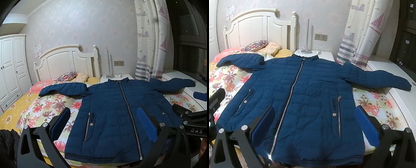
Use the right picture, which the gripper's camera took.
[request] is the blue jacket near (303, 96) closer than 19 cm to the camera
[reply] No
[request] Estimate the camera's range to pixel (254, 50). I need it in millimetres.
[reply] Looks like 981 mm.
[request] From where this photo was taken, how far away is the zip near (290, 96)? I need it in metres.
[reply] Around 0.375 m.
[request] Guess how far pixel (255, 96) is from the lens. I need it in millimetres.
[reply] Looks like 356 mm.
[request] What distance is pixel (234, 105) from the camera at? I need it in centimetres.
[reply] It's roughly 29.7 cm from the lens.
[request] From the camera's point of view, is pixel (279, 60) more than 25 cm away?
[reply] Yes
